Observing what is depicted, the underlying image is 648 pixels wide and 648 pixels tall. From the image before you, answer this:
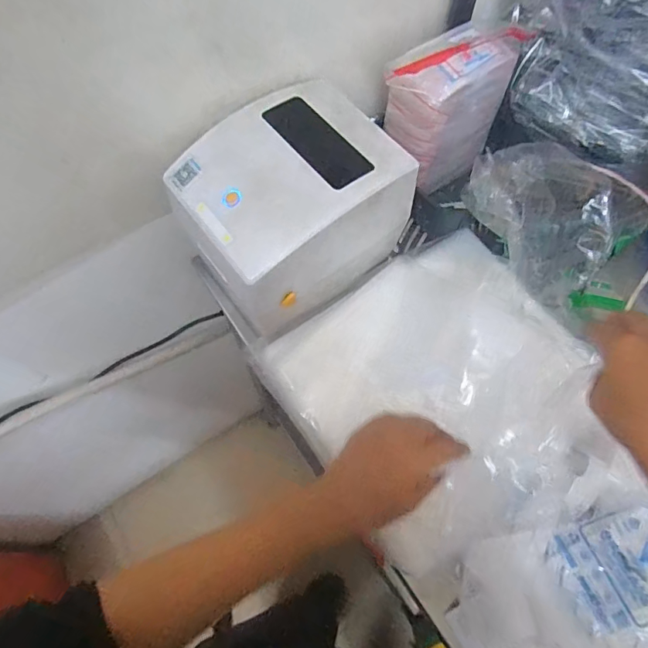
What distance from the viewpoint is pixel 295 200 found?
1.377ft

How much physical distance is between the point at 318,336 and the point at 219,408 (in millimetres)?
793

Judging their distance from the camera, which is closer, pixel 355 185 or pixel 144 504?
pixel 355 185

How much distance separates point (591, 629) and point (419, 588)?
0.143 m

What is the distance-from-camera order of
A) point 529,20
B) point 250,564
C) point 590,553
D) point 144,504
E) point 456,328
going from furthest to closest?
point 144,504
point 529,20
point 456,328
point 590,553
point 250,564

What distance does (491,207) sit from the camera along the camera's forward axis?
491 millimetres

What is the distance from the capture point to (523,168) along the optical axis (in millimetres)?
485

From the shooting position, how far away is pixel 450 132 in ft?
1.748

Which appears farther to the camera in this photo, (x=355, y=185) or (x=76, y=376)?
(x=76, y=376)

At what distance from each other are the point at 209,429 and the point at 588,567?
1.037m

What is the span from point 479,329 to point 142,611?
37.8cm

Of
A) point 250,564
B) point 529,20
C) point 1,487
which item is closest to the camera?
point 250,564

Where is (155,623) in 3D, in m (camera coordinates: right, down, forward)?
(-0.117, 0.208, 0.314)

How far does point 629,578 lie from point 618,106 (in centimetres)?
50.2

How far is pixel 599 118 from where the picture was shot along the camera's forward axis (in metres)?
0.544

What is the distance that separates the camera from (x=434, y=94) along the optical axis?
0.491 metres

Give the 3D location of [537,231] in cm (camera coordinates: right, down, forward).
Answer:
(26.3, -11.4, 55.9)

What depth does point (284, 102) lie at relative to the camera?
1.528 feet

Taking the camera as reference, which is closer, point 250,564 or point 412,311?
point 250,564

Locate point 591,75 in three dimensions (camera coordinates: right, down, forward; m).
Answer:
(0.313, -0.290, 0.528)

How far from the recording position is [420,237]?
0.614 metres

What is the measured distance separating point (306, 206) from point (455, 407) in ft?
0.797

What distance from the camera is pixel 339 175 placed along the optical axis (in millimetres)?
426
